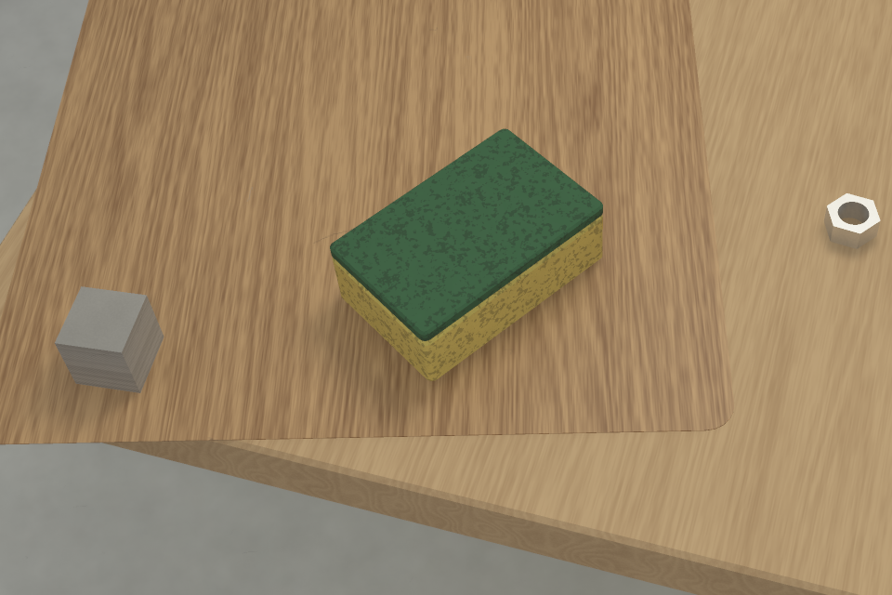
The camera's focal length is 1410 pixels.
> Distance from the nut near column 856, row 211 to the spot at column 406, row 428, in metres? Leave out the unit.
0.209
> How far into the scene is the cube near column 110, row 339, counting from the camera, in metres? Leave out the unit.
0.548
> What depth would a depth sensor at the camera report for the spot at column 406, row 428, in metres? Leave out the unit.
0.545
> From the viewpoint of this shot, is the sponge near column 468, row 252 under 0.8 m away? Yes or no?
Yes
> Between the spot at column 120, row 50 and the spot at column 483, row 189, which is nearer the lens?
spot at column 483, row 189
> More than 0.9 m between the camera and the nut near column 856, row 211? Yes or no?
No
